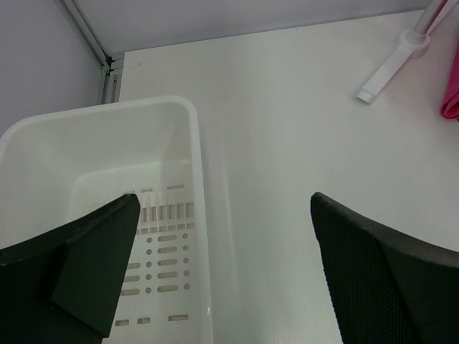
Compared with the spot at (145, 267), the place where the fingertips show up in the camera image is higher.
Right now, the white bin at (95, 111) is 32.2 centimeters from the gripper tips.
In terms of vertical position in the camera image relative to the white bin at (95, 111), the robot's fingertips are further down.
